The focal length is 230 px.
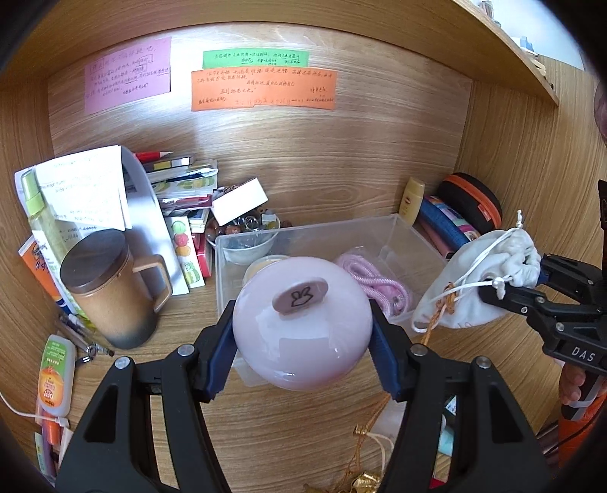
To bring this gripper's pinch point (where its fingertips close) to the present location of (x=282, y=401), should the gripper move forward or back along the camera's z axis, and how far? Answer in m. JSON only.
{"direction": "forward", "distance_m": 0.054}

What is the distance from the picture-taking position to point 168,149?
273 millimetres

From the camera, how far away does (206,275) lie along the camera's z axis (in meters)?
0.289

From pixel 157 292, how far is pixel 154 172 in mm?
148

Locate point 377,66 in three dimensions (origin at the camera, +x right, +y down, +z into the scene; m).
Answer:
(0.117, -0.282, 0.275)

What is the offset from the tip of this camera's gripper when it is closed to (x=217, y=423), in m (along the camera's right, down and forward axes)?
(-0.079, 0.129, 0.026)

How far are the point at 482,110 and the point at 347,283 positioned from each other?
50.3cm

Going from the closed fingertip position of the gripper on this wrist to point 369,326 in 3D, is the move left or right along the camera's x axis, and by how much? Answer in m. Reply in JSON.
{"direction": "right", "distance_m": 0.027}

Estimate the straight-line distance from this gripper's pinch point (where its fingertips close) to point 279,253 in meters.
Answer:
0.176

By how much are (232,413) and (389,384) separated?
0.176 meters

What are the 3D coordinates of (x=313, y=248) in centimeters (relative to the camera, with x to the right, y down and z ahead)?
(1.3, 0.5, 31.2)

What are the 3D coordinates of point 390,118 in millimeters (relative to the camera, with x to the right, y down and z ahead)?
(151, -219, 340)

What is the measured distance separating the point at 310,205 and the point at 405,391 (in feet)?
1.182

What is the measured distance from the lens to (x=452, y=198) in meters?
0.385

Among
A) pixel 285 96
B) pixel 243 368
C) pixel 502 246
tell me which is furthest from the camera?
pixel 285 96

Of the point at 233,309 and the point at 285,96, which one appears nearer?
the point at 233,309

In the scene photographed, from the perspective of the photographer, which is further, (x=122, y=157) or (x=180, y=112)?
(x=180, y=112)

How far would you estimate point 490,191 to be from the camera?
0.323 meters

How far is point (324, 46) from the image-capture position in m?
0.241

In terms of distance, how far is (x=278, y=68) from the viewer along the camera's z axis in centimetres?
24.9

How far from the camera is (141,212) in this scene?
0.193 metres

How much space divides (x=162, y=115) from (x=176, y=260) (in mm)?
202

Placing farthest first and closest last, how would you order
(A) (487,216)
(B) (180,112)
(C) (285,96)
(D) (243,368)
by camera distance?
(A) (487,216) → (C) (285,96) → (B) (180,112) → (D) (243,368)

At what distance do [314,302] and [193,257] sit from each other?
0.226 meters

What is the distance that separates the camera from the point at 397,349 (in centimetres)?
7.5

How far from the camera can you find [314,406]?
0.182 meters

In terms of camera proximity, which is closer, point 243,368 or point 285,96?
point 243,368
